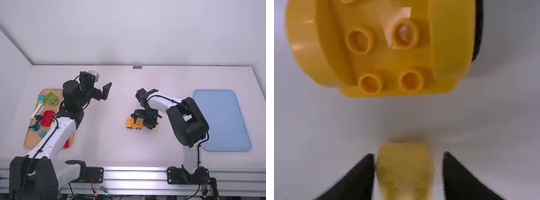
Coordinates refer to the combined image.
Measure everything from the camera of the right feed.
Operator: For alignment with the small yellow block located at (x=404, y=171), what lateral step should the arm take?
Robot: 2 millimetres left
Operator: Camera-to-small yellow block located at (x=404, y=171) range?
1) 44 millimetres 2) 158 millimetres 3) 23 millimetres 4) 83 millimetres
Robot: 4
